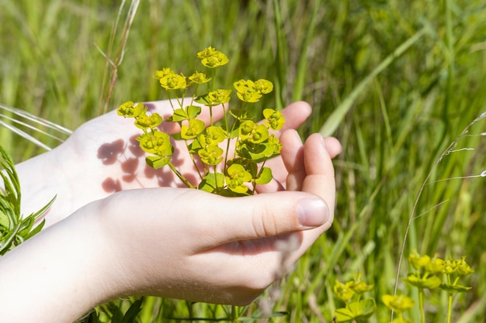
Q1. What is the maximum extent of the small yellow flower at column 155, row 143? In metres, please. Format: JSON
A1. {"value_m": 0.016}

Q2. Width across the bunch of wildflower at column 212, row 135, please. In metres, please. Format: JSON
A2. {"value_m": 0.073}

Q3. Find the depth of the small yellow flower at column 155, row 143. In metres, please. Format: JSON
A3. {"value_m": 0.400}

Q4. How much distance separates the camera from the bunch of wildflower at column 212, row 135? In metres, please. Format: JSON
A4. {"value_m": 0.397}

